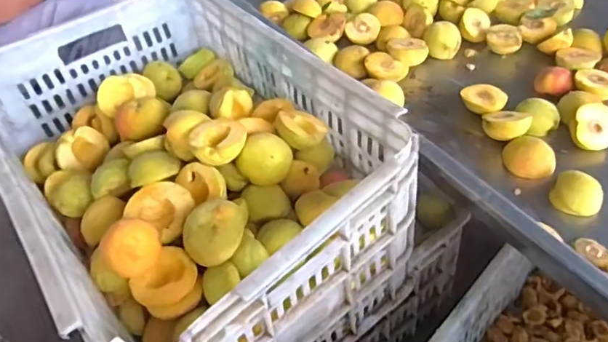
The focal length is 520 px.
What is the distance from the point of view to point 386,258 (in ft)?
2.075

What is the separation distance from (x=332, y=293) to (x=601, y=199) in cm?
34.4

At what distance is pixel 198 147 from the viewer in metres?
0.597

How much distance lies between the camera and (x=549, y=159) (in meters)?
0.656

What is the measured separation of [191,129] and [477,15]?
0.556m

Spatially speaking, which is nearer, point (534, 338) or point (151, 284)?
point (151, 284)

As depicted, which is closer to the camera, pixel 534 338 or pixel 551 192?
pixel 551 192

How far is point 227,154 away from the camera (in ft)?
1.969

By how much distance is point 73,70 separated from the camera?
0.819m

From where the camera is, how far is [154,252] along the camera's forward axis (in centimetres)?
56.6

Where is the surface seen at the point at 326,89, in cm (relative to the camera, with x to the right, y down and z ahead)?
(3.0, -10.1, 63.3)

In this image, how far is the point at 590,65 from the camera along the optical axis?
0.753 meters

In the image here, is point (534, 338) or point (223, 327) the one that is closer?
point (223, 327)

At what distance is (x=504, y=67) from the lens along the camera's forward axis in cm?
83.5

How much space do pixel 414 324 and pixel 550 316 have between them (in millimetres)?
244

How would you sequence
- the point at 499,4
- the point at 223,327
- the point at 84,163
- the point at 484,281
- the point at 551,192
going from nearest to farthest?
the point at 223,327 < the point at 551,192 < the point at 484,281 < the point at 84,163 < the point at 499,4

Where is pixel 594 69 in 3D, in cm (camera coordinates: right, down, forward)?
(44.7, -15.6, 74.3)

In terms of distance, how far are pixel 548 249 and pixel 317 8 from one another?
2.020ft

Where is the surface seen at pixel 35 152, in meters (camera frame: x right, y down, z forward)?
(-0.383, -0.030, 0.797)

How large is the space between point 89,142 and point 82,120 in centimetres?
7.3

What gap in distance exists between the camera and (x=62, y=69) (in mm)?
810

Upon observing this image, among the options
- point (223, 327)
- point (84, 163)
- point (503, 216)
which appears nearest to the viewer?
point (223, 327)

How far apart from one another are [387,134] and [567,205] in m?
0.244
